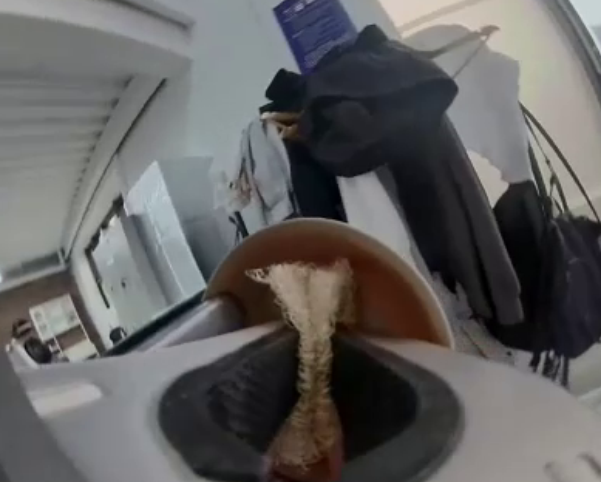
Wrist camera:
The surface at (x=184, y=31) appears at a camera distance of 43.4 in.
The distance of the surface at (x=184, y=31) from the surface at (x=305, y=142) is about 58.5 in.
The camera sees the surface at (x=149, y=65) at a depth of 41.3 in.
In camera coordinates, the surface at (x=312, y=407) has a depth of 4.2 in.
